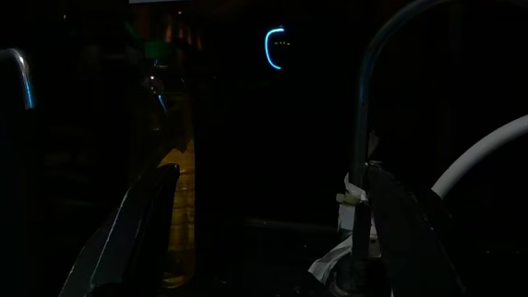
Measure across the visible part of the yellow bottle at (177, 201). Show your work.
True size: about 15.6 cm
Endpoints: (177, 149), (178, 285)
Size in pixels = sqrt((178 - 177)^2 + (285 - 149)^2) = 136 px
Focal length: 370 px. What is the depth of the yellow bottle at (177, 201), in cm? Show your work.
Distance = focal length * true size / size in pixels = 370 * 15.6 / 136 = 42.4 cm
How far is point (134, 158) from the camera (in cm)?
42.3
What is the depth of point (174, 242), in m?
0.41
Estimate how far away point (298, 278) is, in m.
0.42
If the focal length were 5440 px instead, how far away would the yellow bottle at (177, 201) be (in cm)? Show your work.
Distance = focal length * true size / size in pixels = 5440 * 15.6 / 136 = 624.0 cm
